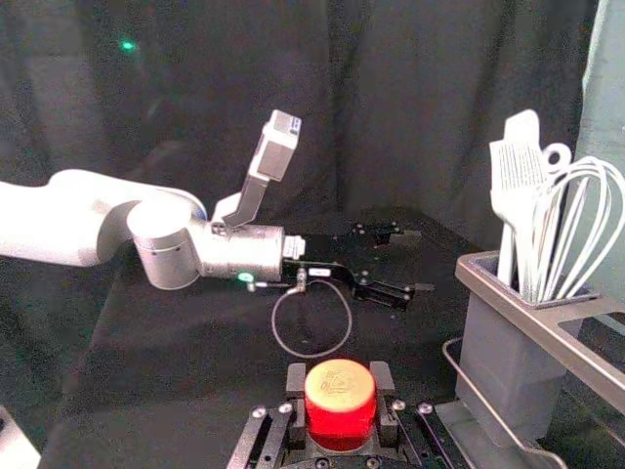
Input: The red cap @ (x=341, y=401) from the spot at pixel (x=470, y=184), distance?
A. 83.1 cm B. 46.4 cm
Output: A.
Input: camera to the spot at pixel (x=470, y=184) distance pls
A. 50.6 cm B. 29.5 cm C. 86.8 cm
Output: C.
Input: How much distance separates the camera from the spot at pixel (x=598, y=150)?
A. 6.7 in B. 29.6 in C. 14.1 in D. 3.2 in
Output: B.
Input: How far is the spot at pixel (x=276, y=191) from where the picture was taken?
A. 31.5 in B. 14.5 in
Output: A.
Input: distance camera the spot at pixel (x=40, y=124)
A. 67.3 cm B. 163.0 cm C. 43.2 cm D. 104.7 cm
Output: A.
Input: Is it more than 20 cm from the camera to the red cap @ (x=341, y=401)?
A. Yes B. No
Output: B.
